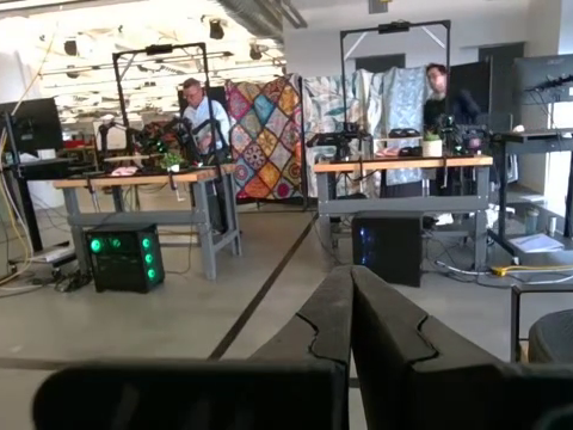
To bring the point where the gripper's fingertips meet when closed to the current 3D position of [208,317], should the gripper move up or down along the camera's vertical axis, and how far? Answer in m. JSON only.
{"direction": "down", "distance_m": 0.599}

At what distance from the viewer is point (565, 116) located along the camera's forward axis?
261.8cm

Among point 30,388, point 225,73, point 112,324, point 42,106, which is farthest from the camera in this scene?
point 225,73

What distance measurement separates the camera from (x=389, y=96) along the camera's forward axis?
4101 millimetres

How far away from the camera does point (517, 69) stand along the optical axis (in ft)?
8.227

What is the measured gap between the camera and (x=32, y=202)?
3525mm

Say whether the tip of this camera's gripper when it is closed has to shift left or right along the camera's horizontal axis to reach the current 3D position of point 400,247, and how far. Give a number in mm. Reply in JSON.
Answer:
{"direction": "right", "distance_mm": 756}

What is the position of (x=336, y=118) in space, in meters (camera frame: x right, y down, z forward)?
(0.618, -1.181, 4.724)

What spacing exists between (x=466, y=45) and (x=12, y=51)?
530.6 cm

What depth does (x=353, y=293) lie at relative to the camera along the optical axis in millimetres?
86

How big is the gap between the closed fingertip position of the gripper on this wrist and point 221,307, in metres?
2.483

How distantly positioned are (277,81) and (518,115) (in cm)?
301.5

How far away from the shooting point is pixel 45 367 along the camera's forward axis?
197.5cm

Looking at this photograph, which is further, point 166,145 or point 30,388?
point 166,145

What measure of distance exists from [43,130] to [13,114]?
249 millimetres

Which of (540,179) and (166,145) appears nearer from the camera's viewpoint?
(166,145)

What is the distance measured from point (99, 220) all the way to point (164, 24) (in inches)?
121.66

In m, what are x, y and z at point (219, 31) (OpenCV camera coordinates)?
(-0.875, -2.411, 5.157)

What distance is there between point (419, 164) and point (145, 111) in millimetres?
2494

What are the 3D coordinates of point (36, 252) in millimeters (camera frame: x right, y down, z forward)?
(-2115, 320, 3416)

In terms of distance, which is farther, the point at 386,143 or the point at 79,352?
the point at 386,143

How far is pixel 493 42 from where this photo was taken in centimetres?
476.8

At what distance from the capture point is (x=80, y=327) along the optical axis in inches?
92.74

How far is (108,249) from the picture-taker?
281.3cm

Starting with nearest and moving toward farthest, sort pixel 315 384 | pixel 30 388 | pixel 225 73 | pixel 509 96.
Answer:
1. pixel 315 384
2. pixel 30 388
3. pixel 509 96
4. pixel 225 73

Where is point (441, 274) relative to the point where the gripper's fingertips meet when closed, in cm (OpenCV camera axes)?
(110.9, 40.9, 261.6)

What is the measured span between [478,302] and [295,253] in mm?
1579
